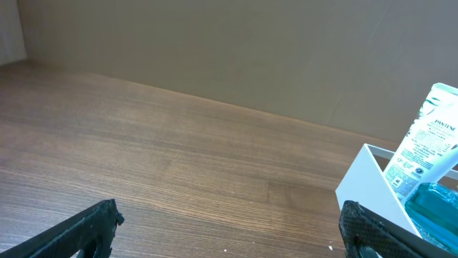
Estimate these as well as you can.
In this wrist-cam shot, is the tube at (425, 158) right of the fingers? Yes
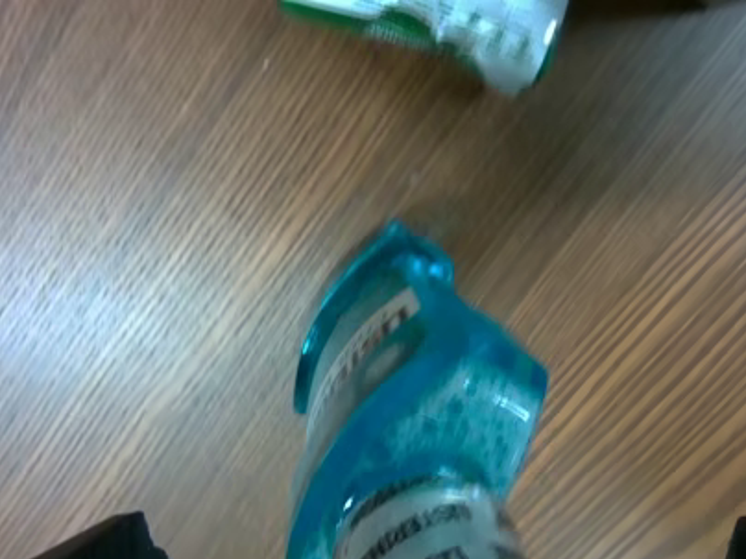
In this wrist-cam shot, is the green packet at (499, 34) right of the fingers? Yes
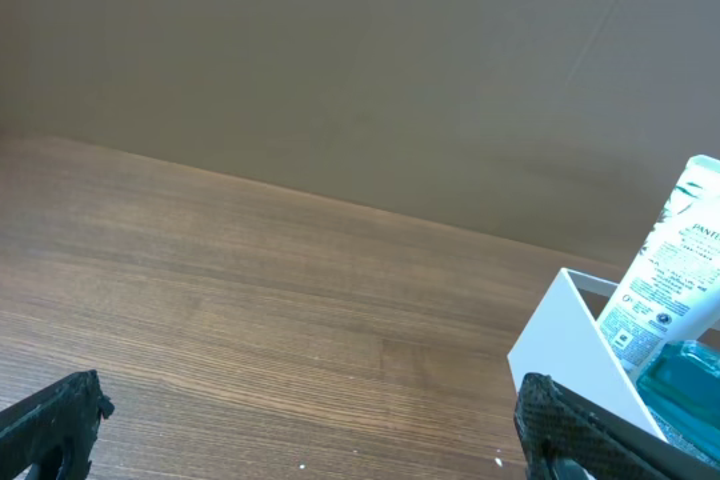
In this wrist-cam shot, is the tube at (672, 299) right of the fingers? Yes
